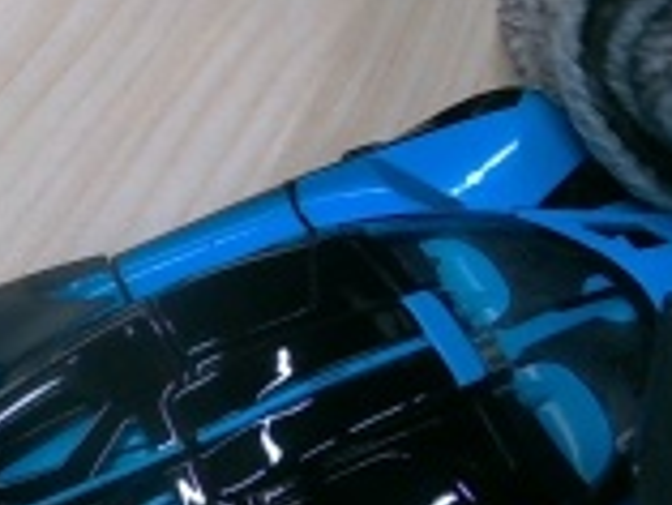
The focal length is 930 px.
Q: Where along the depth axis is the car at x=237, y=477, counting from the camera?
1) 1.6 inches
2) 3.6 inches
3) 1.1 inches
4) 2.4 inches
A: 2
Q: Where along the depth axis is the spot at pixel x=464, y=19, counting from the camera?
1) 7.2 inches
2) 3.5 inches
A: 1
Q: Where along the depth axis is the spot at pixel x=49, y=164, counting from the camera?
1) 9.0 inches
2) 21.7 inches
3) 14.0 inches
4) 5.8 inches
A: 4
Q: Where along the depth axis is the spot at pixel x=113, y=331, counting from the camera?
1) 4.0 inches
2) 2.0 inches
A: 1
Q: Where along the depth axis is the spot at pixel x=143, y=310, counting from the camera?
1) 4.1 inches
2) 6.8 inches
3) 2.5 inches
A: 1
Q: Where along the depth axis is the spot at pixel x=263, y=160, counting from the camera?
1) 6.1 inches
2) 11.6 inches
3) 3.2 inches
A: 1
